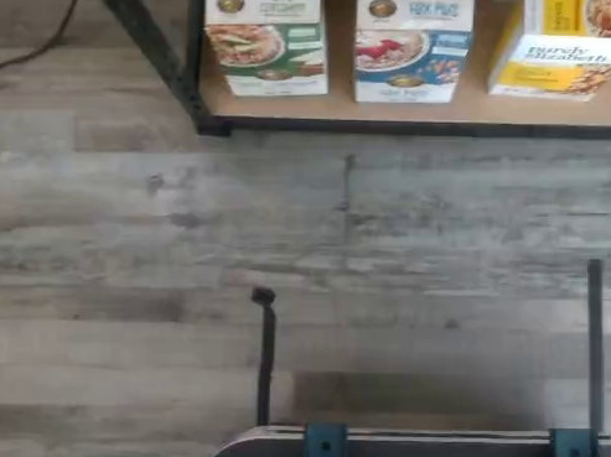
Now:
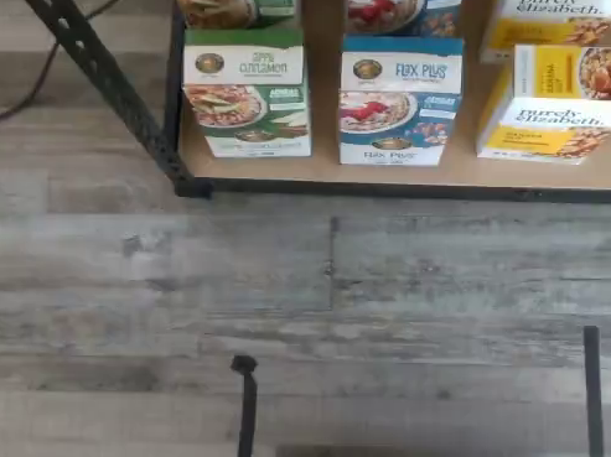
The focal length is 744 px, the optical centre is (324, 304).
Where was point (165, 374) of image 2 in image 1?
[189, 305]
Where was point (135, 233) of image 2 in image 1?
[159, 171]
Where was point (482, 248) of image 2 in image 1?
[492, 184]
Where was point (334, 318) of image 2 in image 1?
[348, 253]
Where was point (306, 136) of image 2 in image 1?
[323, 75]
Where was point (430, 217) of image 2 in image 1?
[442, 154]
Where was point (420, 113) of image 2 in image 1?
[433, 50]
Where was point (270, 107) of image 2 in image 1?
[289, 46]
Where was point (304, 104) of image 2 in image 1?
[321, 43]
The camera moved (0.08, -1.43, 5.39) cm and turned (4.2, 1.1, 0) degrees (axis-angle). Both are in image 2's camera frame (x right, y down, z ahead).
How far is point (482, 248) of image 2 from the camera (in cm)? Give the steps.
In image 1: (492, 184)
Lens distortion: small
Without the rotation = (492, 184) rotated by (-4.2, -1.1, 0) degrees = (476, 240)
Shift in y = 240 - 248 = -8 px, too small to triangulate
Depth by eye ~ 101.6 cm
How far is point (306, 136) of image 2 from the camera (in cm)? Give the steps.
In image 1: (323, 75)
Lens distortion: small
Without the rotation = (323, 75) rotated by (-4.2, -1.1, 0) degrees = (309, 133)
Shift in x = 309 - 306 = 3 px, too small to triangulate
Depth by eye ~ 89.0 cm
